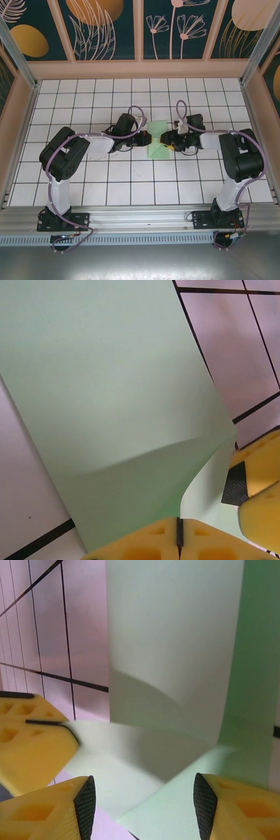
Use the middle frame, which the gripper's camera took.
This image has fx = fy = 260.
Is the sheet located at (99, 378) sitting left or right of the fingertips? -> left
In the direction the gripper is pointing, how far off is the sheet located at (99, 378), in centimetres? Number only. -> 5.6
